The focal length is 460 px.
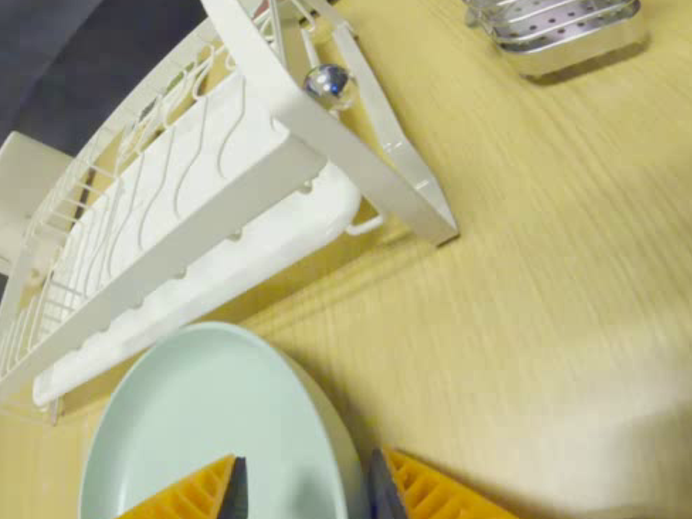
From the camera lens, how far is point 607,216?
0.409 ft

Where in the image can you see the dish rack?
[194, 197]

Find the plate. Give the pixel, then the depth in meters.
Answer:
(202, 397), 0.202 meters

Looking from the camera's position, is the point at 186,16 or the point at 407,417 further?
the point at 186,16

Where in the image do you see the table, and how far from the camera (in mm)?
[662,226], 110 mm

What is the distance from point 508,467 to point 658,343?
5.7 cm

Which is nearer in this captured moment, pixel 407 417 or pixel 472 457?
pixel 472 457

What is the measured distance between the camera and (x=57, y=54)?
589 millimetres

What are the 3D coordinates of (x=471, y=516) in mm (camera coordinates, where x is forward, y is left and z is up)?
(91, -32, -71)

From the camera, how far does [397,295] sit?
0.166 m

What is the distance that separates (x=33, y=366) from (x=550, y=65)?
0.332m

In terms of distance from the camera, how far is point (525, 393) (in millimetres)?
118

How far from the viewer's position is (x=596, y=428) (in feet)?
0.328

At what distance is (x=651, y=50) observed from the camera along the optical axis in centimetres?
13.7

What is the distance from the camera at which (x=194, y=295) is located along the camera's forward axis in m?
0.196

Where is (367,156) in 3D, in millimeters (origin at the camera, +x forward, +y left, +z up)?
(126, -7, 33)

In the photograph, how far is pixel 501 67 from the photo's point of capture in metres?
0.188

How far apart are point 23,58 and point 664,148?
2.887 ft

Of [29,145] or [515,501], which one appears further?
[29,145]

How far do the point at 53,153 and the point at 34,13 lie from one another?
0.305 metres
